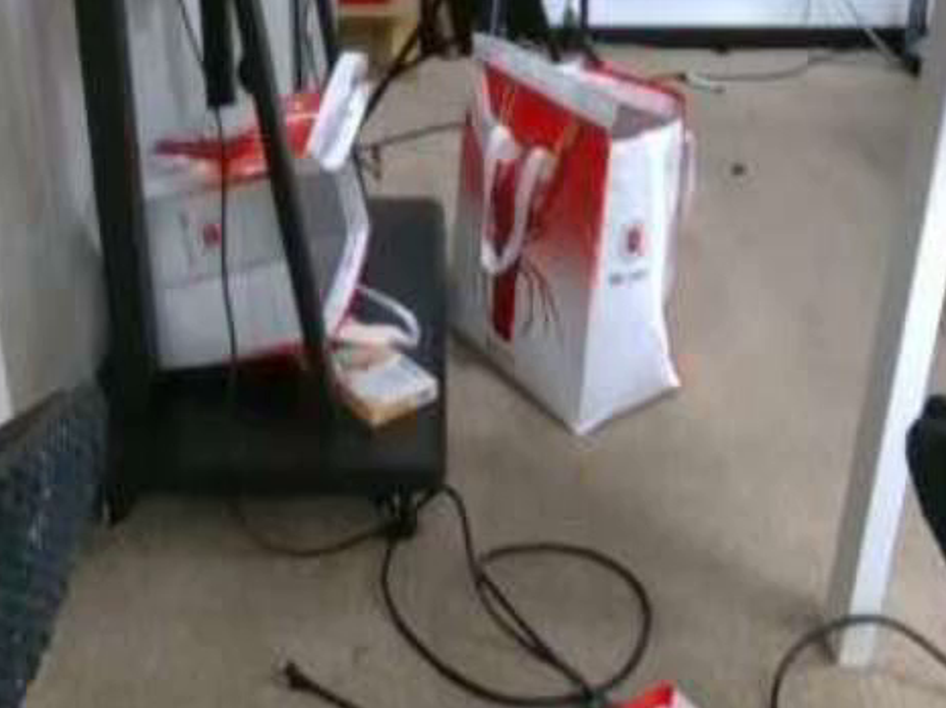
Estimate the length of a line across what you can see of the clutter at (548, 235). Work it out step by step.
Actual size ~ 29.9 cm
Opposite edges: (454, 230), (674, 243)
Size in pixels = sqrt((674 - 454)**2 + (243 - 230)**2) = 220 px
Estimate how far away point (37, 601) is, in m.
0.104
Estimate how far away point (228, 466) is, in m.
1.033
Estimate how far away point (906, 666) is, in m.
0.893
